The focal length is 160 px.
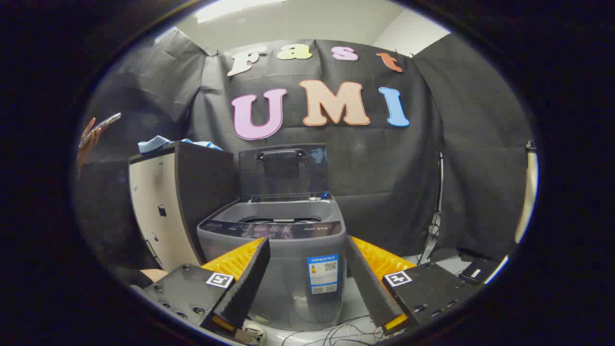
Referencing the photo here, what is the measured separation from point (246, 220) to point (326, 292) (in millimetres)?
374

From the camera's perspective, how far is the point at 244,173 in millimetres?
579

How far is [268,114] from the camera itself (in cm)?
69.1

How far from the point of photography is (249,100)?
2.247 ft

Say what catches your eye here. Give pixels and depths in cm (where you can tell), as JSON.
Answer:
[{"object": "washing machine", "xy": [288, 249], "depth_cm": 25.7}, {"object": "cabinet", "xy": [163, 206]}, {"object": "phone", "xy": [102, 124]}]

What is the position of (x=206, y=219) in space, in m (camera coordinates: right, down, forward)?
(-0.289, 0.127, 0.352)

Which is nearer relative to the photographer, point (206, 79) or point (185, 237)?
point (185, 237)

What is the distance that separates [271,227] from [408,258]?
1.04 m

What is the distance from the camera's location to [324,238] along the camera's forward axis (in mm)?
267

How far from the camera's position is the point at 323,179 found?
0.58 meters

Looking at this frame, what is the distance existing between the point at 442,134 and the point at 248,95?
1211mm

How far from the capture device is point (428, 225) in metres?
0.79

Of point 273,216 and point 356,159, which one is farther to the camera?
point 356,159

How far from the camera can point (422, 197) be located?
75.4 cm

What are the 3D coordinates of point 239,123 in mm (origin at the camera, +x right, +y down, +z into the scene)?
(-364, -326, 695)

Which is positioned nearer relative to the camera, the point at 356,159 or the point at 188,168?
the point at 188,168

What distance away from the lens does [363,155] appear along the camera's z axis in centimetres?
72.1

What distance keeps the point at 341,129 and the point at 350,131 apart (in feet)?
0.14
